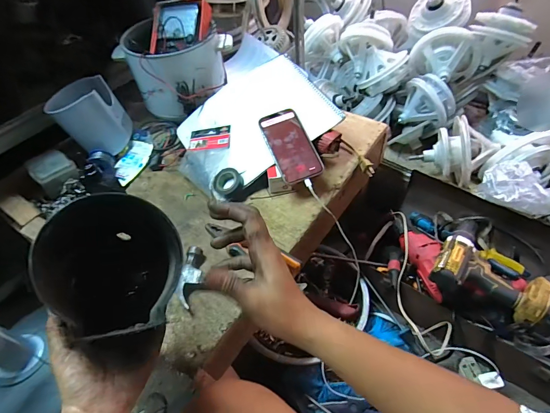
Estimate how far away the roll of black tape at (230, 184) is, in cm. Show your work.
Endpoints: (212, 183), (243, 183)
Real size ~ 6.1 cm
Size in pixels = 243 - 212 = 31 px
Focal length ~ 340 px
Depth = focal length * real size / size in pixels = 340 * 6.1 / 31 = 66.9 cm
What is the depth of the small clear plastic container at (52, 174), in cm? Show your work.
Endpoints: (30, 159), (60, 192)
Real size ~ 9.0 cm
Size in pixels = sqrt((60 - 30)**2 + (192 - 159)**2) = 45 px
Depth = focal length * real size / size in pixels = 340 * 9.0 / 45 = 68.0 cm
